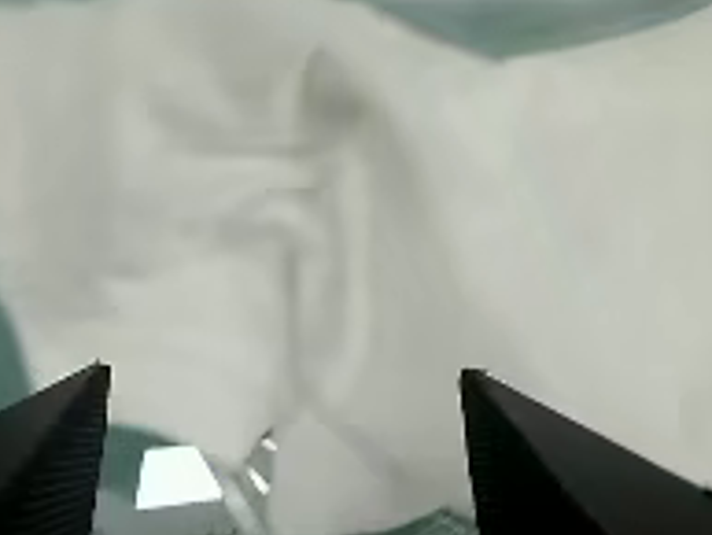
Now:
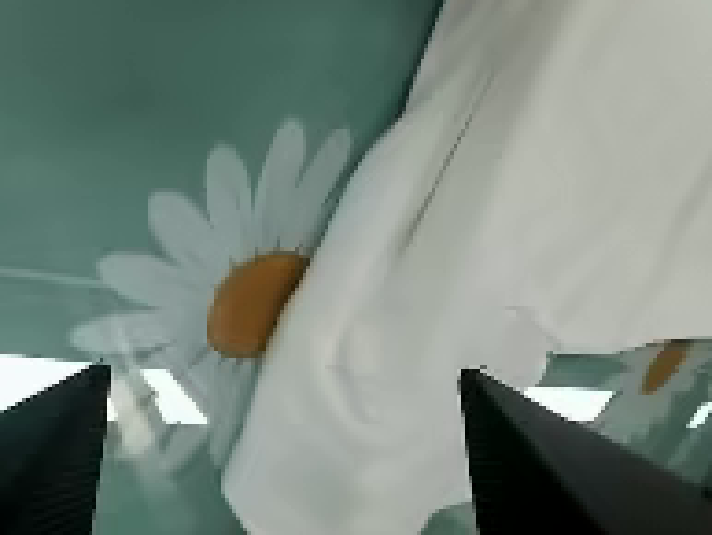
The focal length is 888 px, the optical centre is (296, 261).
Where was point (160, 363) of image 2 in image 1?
out of view
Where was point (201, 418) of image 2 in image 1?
out of view
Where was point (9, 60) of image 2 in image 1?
out of view
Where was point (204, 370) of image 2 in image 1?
out of view
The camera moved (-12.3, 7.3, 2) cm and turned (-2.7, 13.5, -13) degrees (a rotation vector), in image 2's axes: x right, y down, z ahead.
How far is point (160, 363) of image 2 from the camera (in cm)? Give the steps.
Match in image 1: out of view, so can't triangulate
Depth: about 25.5 cm
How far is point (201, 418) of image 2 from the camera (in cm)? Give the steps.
Match in image 1: out of view, so can't triangulate
Depth: about 27.8 cm
